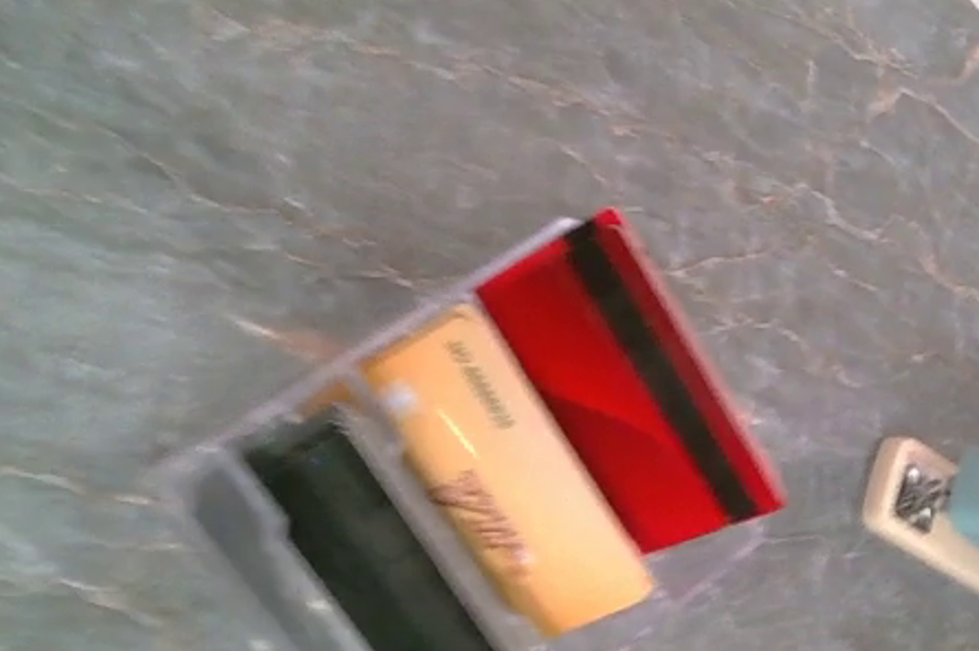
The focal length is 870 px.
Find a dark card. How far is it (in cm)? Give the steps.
Location: (372, 566)
Edges: (344, 612), (428, 551)
Span in the image = sqrt((428 - 344)**2 + (612 - 551)**2) = 104 px
True span ~ 2.6 cm
Distance from the camera = focal length * true span / span in the image = 870 * 2.6 / 104 = 21.8 cm
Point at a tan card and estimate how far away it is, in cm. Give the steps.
Location: (500, 467)
Edges: (412, 334), (596, 618)
Span in the image = sqrt((596 - 412)**2 + (618 - 334)**2) = 338 px
True span ~ 8.8 cm
Distance from the camera = focal length * true span / span in the image = 870 * 8.8 / 338 = 22.7 cm
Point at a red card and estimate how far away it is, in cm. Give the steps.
Location: (625, 379)
Edges: (545, 249), (707, 531)
Span in the image = sqrt((707 - 545)**2 + (531 - 249)**2) = 325 px
True span ~ 8.7 cm
Distance from the camera = focal length * true span / span in the image = 870 * 8.7 / 325 = 23.3 cm
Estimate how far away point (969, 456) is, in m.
0.315
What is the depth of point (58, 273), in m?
0.219
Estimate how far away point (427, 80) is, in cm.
27.1
